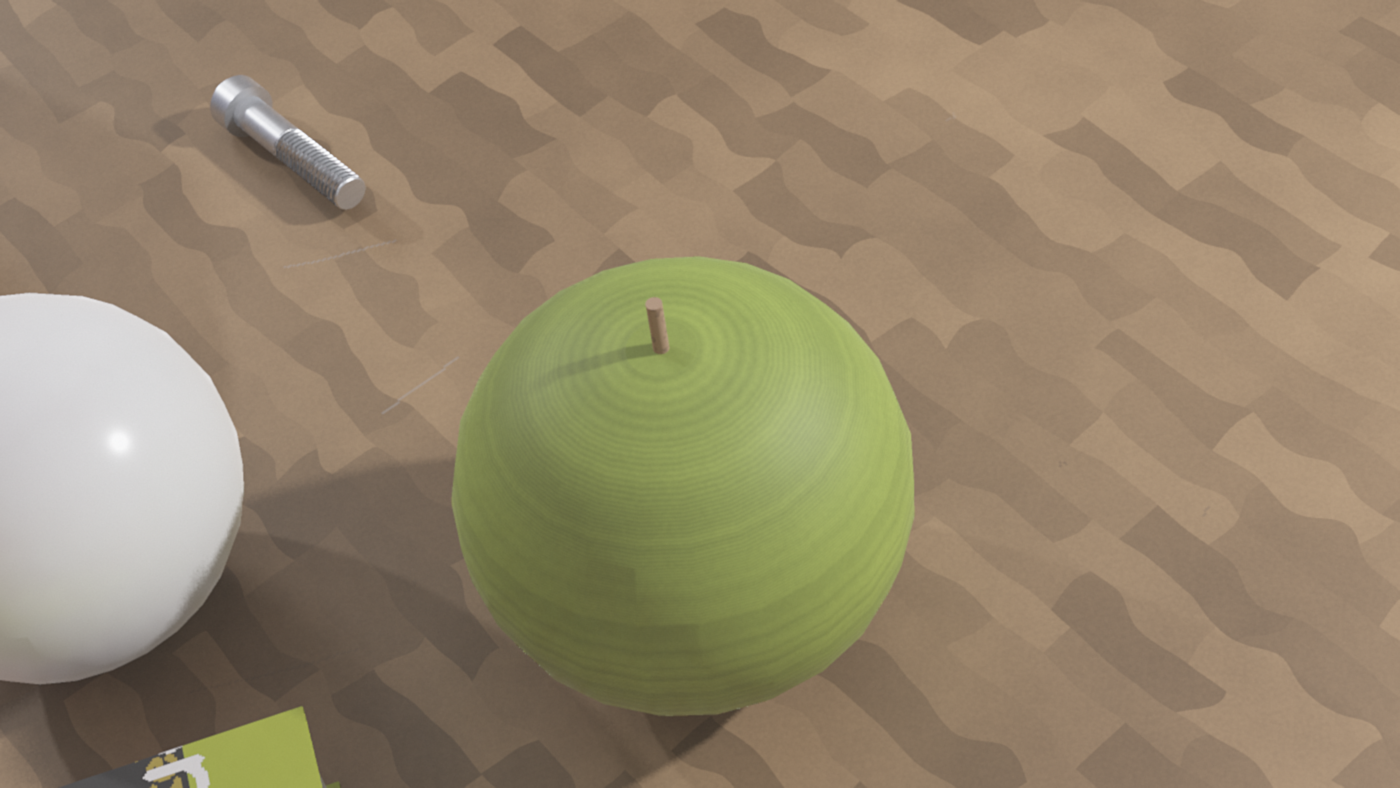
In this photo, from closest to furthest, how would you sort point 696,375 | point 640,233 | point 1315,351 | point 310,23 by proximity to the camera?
point 696,375, point 1315,351, point 640,233, point 310,23

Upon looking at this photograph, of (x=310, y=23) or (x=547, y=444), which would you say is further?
(x=310, y=23)

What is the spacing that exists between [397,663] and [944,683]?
96 mm

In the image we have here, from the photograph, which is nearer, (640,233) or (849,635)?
(849,635)

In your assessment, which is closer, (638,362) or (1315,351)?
(638,362)

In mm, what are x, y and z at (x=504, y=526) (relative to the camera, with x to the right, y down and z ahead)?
(-30, 20, 303)

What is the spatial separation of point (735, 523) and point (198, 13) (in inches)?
9.64

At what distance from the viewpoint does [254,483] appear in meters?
0.382

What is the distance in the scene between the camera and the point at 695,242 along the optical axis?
0.411m

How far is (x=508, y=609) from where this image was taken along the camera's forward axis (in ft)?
1.016

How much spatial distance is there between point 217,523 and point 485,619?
5.2 cm

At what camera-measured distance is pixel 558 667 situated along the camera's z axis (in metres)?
0.312

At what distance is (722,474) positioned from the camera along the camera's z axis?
0.292 metres

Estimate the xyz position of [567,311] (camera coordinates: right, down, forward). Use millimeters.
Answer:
(-21, -13, 313)

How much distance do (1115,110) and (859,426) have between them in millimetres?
150

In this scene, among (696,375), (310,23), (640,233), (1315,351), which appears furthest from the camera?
(310,23)

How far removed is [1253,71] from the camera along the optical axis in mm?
427

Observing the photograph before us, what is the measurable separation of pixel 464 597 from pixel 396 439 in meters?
0.041

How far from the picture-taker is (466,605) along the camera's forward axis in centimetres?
35.9

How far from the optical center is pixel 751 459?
0.293 metres

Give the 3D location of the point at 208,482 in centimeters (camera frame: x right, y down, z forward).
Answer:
(-8.2, 1.5, 33.1)

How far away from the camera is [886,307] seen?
0.395 m

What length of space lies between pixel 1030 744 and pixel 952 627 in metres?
0.026
